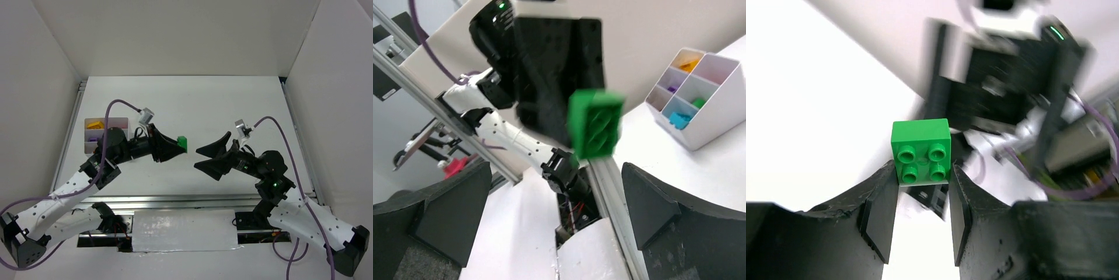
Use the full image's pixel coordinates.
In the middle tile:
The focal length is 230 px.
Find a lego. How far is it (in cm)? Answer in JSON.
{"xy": [594, 123], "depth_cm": 15.9}
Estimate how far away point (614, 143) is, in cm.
17.5
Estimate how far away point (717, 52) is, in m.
0.760
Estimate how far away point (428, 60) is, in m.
0.670
